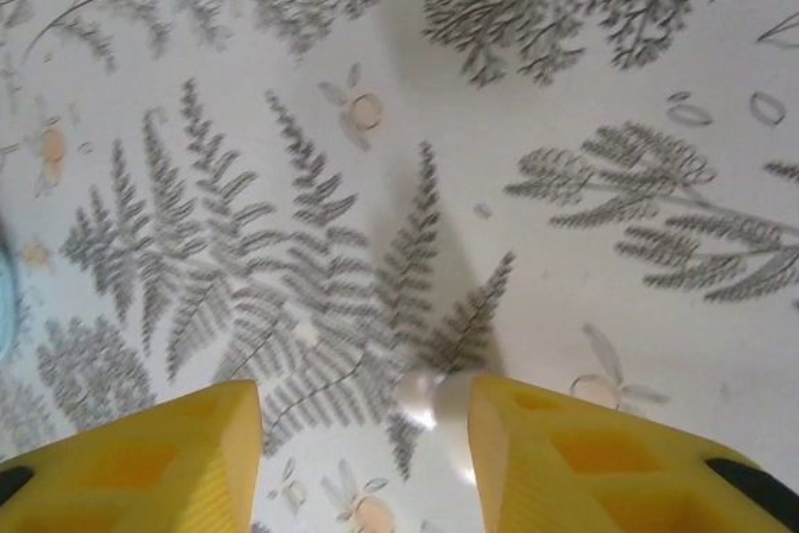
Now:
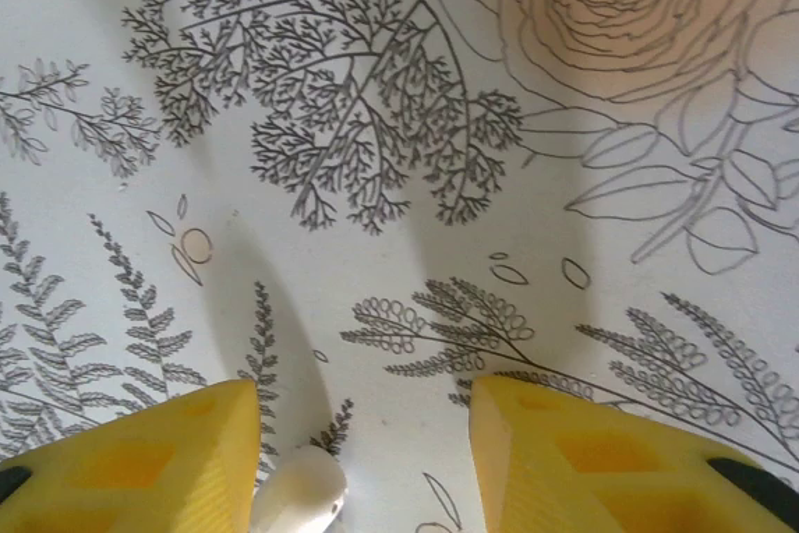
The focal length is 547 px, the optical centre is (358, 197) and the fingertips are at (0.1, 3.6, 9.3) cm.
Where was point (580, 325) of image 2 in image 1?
[770, 164]
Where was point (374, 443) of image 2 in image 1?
[533, 296]
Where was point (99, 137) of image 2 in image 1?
[279, 18]
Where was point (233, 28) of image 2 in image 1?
out of view
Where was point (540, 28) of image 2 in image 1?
out of view
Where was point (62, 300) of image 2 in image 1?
[237, 173]
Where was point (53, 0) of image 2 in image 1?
out of view
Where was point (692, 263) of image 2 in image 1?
out of view
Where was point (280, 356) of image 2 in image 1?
[442, 214]
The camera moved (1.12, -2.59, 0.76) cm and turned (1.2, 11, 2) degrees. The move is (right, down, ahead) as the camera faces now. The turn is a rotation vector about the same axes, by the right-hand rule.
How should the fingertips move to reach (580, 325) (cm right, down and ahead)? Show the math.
Same point in image 1: (770, 164)
Lens distortion: small
Corrected for the turn = (770, 164) rotated by (-1.2, -11, -2) degrees = (623, 168)
Shift in y = 168 - 325 = -157 px
Pixels from centre = 168 - 197 = -29 px
Depth = (focal length * move down - pixels from centre * move ahead) / shift = (547 * (-2.59) - (-29) * 0.76) / (-157) = (-1416.73 - (-22.04)) / (-157) = -1394.69 / (-157) = 8.9 cm
Right of the camera = (x - centre x) * depth / focal length = (580 - 358) * 8.9 / 547 = 3.6 cm
Down from the camera = (y - centre y) * depth / focal length = (325 - 197) * 8.9 / 547 = 2.1 cm
From the fingertips = (right, down, depth) - fingertips = (3.6, 2.1, 8.9) - (0.1, 3.6, 9.3) = (3.5, -1.5, -0.4) cm
Would closing now pinch that exact spot? maybe
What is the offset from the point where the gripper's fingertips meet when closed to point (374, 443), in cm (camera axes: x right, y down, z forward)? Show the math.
Same point in image 1: (533, 296)
Lens distortion: small
Corrected for the turn = (533, 296) rotated by (-1.2, -11, -2) degrees = (426, 299)
Shift in y = 299 - 443 = -144 px
Pixels from centre = 299 - 197 = 102 px
Depth = (focal length * move down - pixels from centre * move ahead) / shift = (547 * (-2.59) - 102 * 0.76) / (-144) = (-1416.73 - 77.52) / (-144) = -1494.25 / (-144) = 10.4 cm
Right of the camera = (x - centre x) * depth / focal length = (374 - 358) * 10.4 / 547 = 0.3 cm
Down from the camera = (y - centre y) * depth / focal length = (443 - 197) * 10.4 / 547 = 4.7 cm
From the fingertips = (right, down, depth) - fingertips = (0.3, 4.7, 10.4) - (0.1, 3.6, 9.3) = (0.2, 1.1, 1.1) cm
Would closing now pinch that exact spot? maybe
